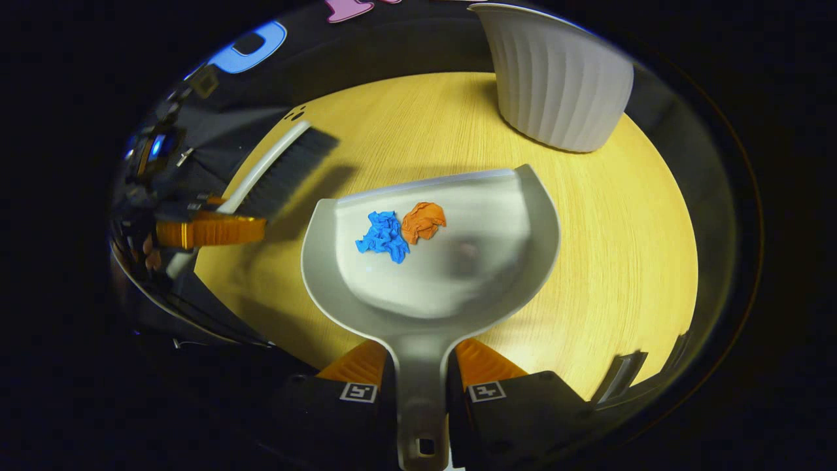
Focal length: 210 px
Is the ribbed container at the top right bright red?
No, the ribbed container is a whitish grey.
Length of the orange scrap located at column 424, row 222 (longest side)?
4.5 cm
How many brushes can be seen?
There is one brush.
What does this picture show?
A gripper holds a pale dustpan with crumpled blue and orange scraps in it over a light wooden surface, with a brush held by another gripper on the left and a ribbed whitish container at the top right.
